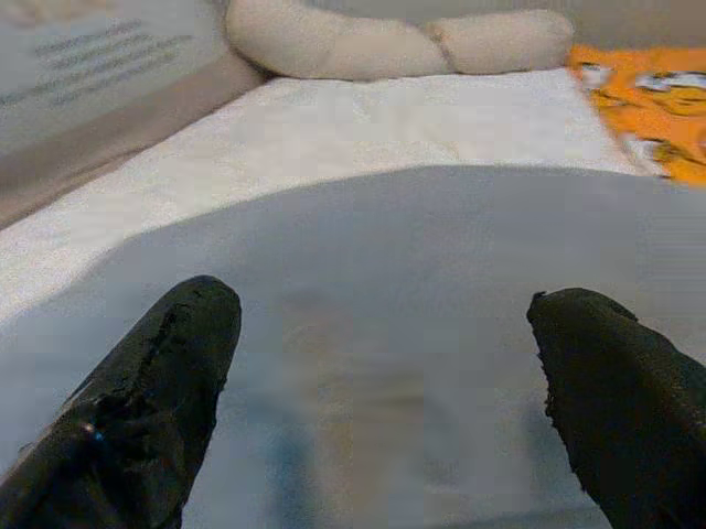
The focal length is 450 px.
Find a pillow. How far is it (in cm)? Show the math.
Position in the image: (519, 41)
Edge pixels: (442, 48), (572, 36)
Size in pixels = sqrt((572 - 442)^2 + (48 - 36)^2) = 131 px
True size: about 26.1 cm
Depth = focal length * true size / size in pixels = 450 * 26.1 / 131 = 89.7 cm
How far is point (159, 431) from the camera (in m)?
0.064
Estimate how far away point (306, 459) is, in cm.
13.8
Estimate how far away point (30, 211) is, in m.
0.577
